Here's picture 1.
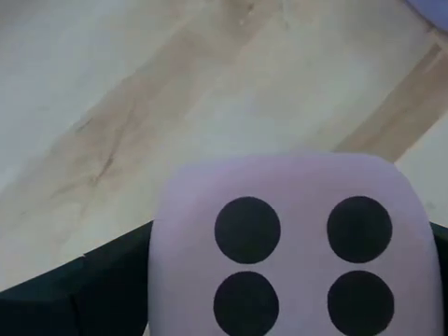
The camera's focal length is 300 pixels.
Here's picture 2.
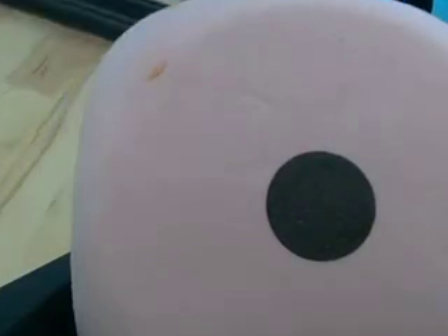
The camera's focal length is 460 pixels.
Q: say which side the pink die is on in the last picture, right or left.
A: right
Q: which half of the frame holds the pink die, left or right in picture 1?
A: right
